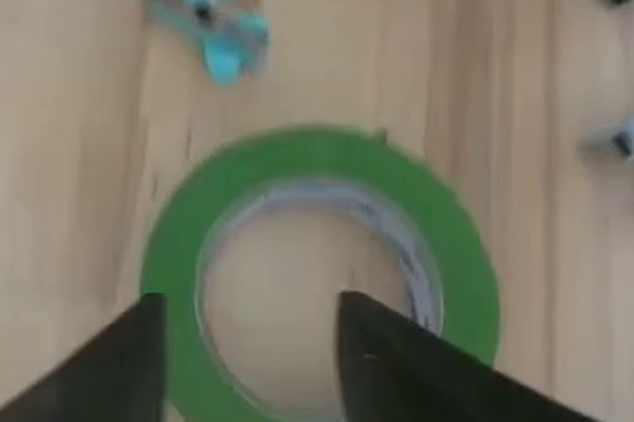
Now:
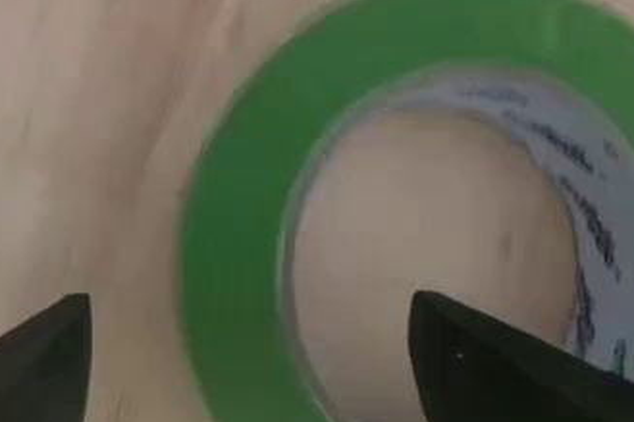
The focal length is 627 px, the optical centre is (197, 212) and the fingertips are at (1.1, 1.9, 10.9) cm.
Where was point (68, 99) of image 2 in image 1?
[64, 247]
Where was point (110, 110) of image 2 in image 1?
[90, 247]
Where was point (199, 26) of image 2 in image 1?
[133, 185]
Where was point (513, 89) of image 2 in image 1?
[324, 186]
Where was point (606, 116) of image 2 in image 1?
[381, 193]
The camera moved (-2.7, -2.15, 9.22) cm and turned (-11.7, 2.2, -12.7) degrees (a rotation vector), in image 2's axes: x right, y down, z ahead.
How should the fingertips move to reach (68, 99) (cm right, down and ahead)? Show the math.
Match in image 1: (64, 247)
Lens distortion: small
Without the rotation = (64, 247) rotated by (11.7, -2.2, 12.7) degrees = (46, 85)
Disparity in x = 46 - 68 = -22 px
Pixels from centre = 46 - 197 = -151 px
Depth = (focal length * move right - pixels from centre * move ahead) / disparity = (627 * (-2.7) - (-151) * 9.22) / (-22) = (-1692.9 - (-1392.22)) / (-22) = -300.68 / (-22) = 13.7 cm
Right of the camera = (x - centre x) * depth / focal length = (68 - 197) * 13.7 / 627 = -2.8 cm
Down from the camera = (y - centre y) * depth / focal length = (99 - 212) * 13.7 / 627 = -2.5 cm
From the fingertips = (right, down, depth) - fingertips = (-2.8, -2.5, 13.7) - (1.1, 1.9, 10.9) = (-3.9, -4.4, 2.8) cm
Between the fingers? no
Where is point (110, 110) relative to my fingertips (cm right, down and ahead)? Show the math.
Match in image 1: (90, 247)
Lens distortion: small, but there's too little parallax to triangulate reliably
Estimated depth ≈ 14.4 cm
Right of the camera = (x - centre x) * depth / focal length = (110 - 197) * 14.4 / 627 = -2.0 cm
Down from the camera = (y - centre y) * depth / focal length = (110 - 212) * 14.4 / 627 = -2.3 cm
From the fingertips = (right, down, depth) - fingertips = (-2.0, -2.3, 14.4) - (1.1, 1.9, 10.9) = (-3.1, -4.2, 3.5) cm
Between the fingers? no
